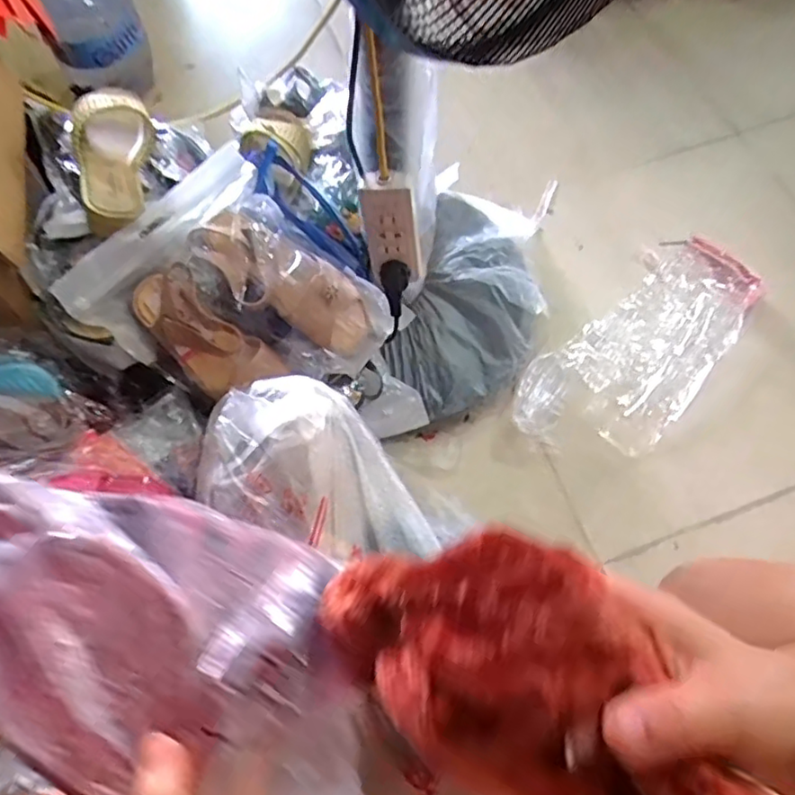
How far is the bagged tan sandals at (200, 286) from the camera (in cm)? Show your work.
Edges: (171, 190), (354, 377)
True span ~ 32.1 cm
Span in pixels = sqrt((354 - 171)**2 + (377 - 190)**2) = 262 px
Focal length ~ 650 px
Depth = focal length * true span / span in pixels = 650 * 32.1 / 262 = 79.6 cm
